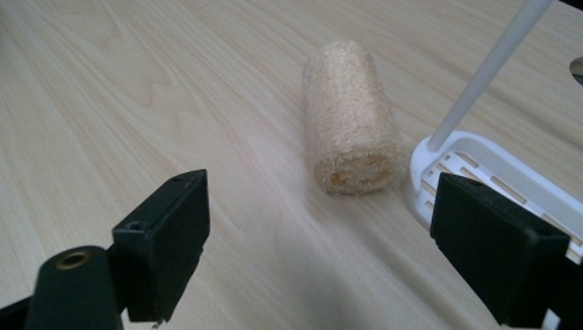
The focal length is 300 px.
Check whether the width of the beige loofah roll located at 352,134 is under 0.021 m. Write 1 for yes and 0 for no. 0
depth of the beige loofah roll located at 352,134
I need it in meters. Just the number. 0.138
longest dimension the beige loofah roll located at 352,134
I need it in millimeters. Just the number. 89
